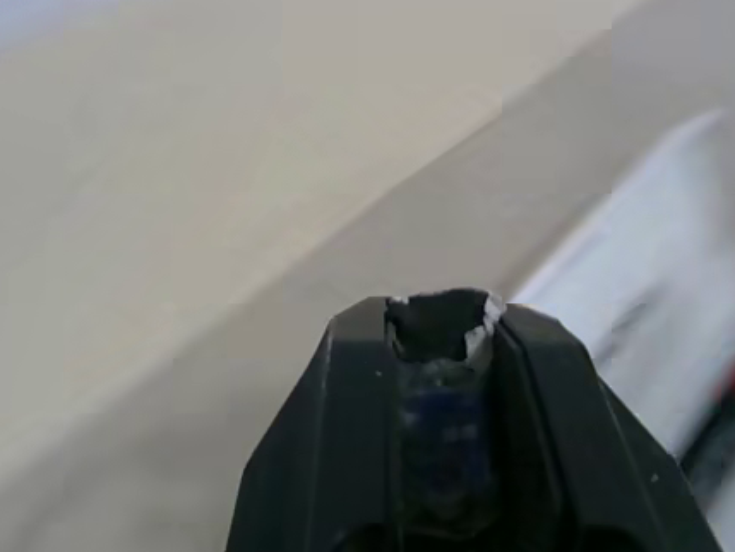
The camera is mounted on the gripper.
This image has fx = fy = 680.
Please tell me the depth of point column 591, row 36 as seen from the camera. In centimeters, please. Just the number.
46.6
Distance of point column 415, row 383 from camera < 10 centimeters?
yep
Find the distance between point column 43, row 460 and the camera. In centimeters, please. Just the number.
25.5
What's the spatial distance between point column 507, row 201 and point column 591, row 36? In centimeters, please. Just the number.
20.2
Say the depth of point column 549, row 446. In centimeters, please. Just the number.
6.4
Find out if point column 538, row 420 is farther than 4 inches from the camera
nope
